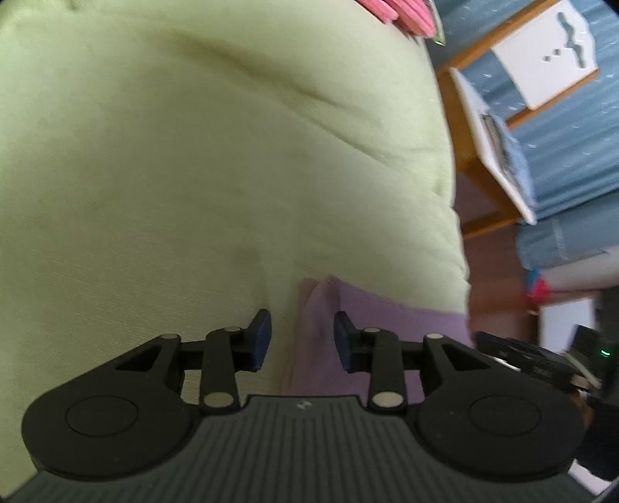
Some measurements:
Query: What's the depth of the purple cloth at (386,313) in this frame? A rough figure will do.
Result: 22 centimetres.
Query: If you measured straight from the surface at (218,53) to the purple cloth at (386,313) with a ruler, what would you get? A rough figure will do.
Result: 27 centimetres.
Query: Which of these two is further from the camera: the surface at (535,156), the surface at (64,224)?
Result: The surface at (535,156).
Query: Is the surface at (218,53) at a shallower depth than the surface at (103,303)? Answer yes or no.
Result: No.
